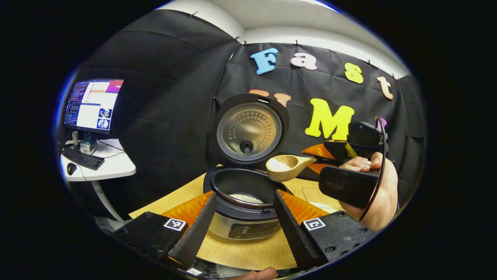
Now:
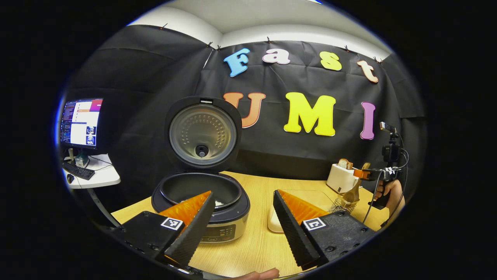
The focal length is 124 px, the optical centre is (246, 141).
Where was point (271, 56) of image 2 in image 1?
[299, 59]
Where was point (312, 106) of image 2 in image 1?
[333, 114]
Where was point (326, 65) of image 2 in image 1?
[350, 76]
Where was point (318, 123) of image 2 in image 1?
[336, 130]
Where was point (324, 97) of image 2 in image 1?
[344, 107]
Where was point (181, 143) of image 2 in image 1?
[227, 138]
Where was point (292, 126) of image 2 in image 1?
[313, 131]
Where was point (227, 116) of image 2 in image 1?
[277, 117]
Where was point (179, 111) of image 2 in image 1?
[233, 106]
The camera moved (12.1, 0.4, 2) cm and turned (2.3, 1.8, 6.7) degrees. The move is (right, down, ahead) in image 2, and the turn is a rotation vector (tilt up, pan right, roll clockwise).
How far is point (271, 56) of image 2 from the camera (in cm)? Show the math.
In image 1: (299, 59)
Lens distortion: too large to triangulate
Depth ≈ 77.7 cm
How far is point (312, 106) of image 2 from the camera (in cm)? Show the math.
In image 1: (333, 114)
Lens distortion: too large to triangulate
Depth ≈ 67.2 cm
